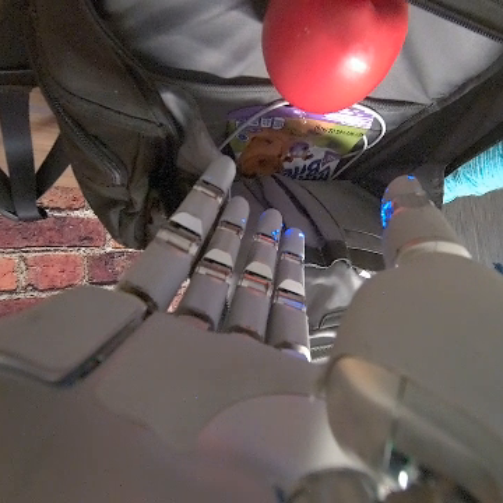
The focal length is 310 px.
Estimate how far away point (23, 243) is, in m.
0.557
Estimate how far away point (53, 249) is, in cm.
57.9
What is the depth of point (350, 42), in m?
0.161
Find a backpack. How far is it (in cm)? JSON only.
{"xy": [443, 104], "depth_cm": 27.7}
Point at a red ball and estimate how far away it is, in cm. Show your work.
Pixel: (331, 39)
Edges: (264, 56), (396, 56)
Size in pixels = 396 - 264 = 132 px
Actual size ≈ 7.5 cm
Distance from the camera = focal length · actual size / size in pixels = 310 · 7.5 / 132 = 17.6 cm
